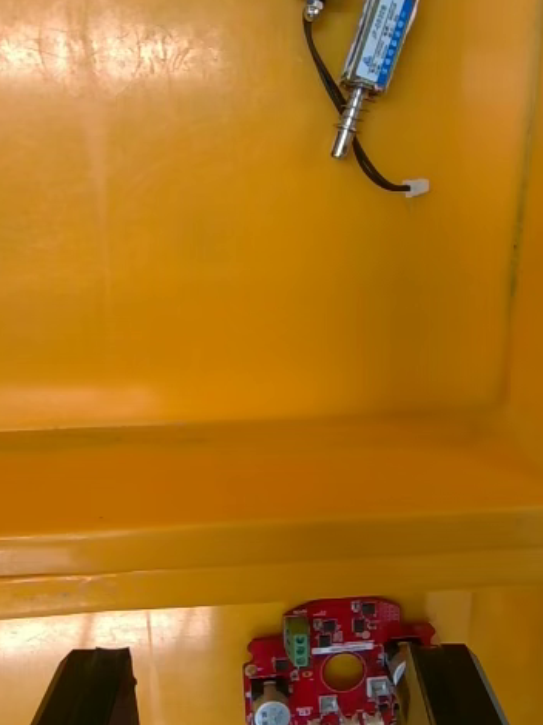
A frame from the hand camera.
### the depth at the surface at 514,386?
A: 12.5 centimetres
B: 23.7 centimetres
C: 45.0 centimetres
B

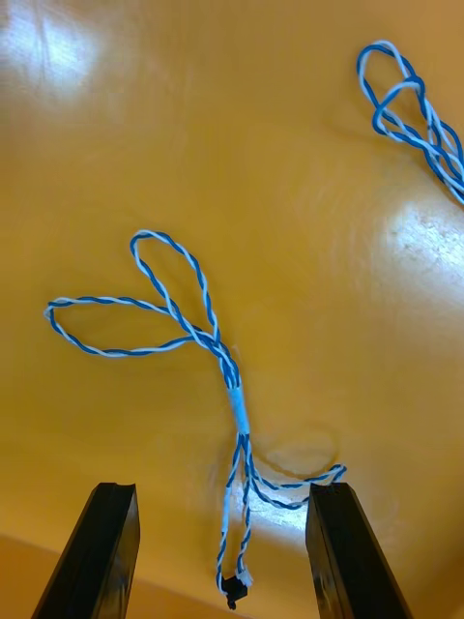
### the depth at the surface at 78,114?
A: 18.3 centimetres
B: 11.5 centimetres
C: 4.6 centimetres
D: 7.2 centimetres
B

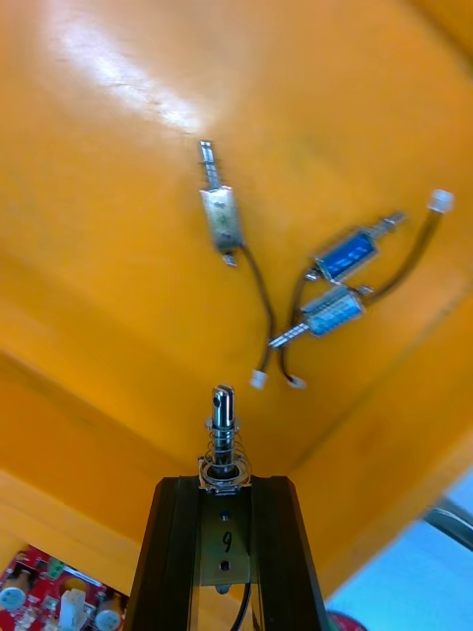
### the depth at the surface at 306,90?
A: 40.1 centimetres
B: 86.6 centimetres
C: 18.6 centimetres
D: 186.7 centimetres
C

